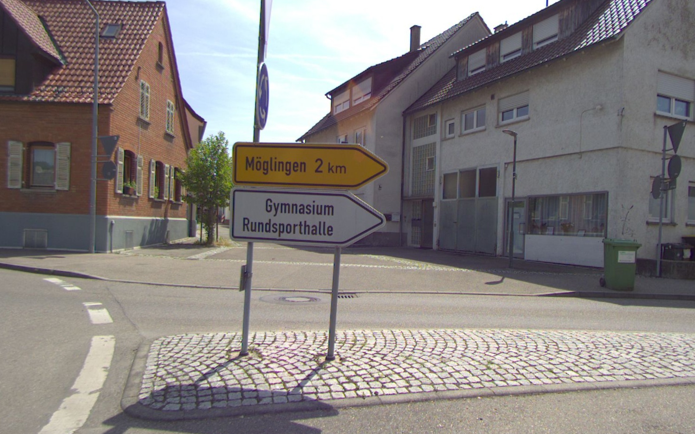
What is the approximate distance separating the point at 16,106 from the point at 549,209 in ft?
58.6

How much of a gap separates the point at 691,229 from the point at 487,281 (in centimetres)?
867

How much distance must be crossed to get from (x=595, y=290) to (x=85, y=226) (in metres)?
14.8

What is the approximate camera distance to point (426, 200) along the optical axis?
902 inches

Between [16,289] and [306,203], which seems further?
[16,289]

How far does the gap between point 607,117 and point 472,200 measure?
5.90 m

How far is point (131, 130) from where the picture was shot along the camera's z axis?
16859 millimetres

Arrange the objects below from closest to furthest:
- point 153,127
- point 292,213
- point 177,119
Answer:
point 292,213 < point 153,127 < point 177,119

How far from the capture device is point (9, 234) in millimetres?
14874

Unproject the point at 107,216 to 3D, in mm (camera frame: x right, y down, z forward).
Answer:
(-7979, -8, 15136)

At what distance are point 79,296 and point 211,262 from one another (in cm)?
521

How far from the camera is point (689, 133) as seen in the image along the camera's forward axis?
14.5m

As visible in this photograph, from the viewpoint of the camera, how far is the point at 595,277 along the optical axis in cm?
1060

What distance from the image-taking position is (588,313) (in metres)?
7.32

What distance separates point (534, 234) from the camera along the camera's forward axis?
1554 cm

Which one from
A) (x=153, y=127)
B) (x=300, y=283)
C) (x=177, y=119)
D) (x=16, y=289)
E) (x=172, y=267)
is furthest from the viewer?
(x=177, y=119)

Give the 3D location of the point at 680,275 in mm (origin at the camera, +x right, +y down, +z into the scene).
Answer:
(8111, 1381, 11385)

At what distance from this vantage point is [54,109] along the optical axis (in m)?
15.0

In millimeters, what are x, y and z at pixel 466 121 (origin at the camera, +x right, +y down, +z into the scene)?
(4874, -3800, 19128)

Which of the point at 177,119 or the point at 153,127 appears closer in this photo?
the point at 153,127

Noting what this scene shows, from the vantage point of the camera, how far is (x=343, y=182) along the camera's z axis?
4.32m

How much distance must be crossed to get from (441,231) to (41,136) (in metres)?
15.4

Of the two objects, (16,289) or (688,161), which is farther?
(688,161)
